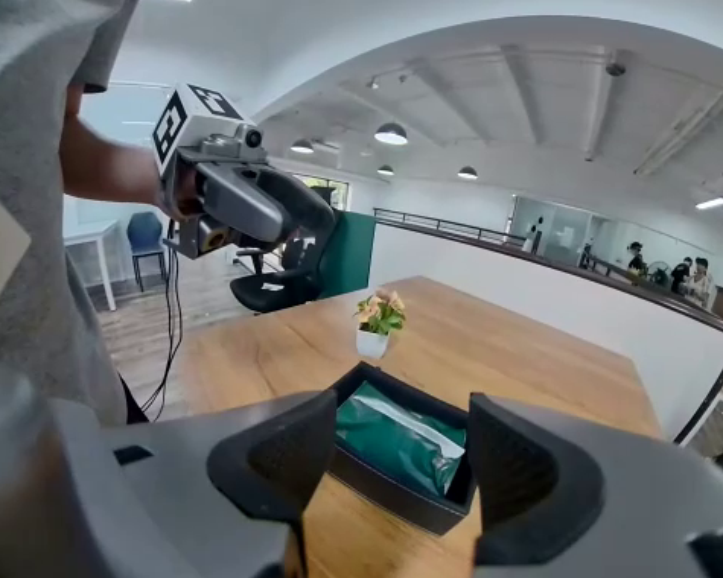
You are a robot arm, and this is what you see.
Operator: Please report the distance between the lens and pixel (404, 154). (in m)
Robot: Approx. 5.967 m.
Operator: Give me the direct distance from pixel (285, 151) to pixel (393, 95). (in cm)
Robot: Approx. 292.0 cm.
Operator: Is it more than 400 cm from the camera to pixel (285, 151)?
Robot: Yes.
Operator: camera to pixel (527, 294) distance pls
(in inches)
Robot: Approx. 30.1 in.
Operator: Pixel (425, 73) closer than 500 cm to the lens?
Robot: Yes.
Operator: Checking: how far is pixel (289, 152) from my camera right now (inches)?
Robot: Approx. 203.9 in.
